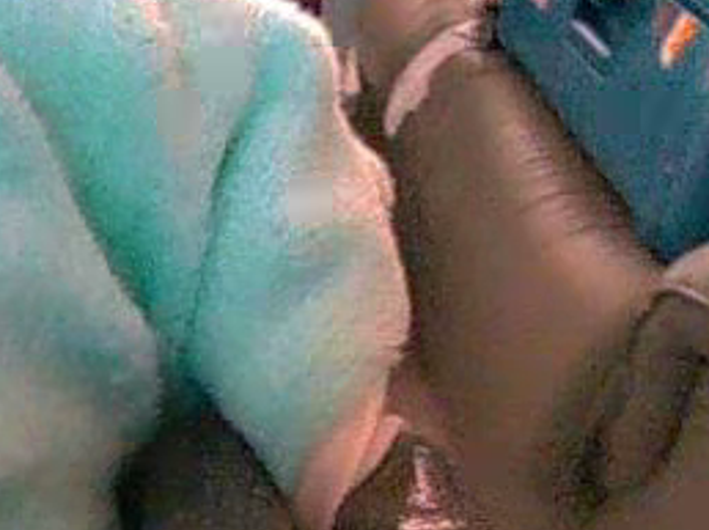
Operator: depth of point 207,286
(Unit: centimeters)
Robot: 8.9 cm.
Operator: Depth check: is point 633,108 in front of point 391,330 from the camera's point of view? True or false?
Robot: False.
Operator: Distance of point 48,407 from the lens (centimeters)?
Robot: 7.6 cm.
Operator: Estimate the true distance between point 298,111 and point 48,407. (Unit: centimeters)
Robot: 3.4 cm.
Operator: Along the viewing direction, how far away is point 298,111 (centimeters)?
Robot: 9.6 cm.
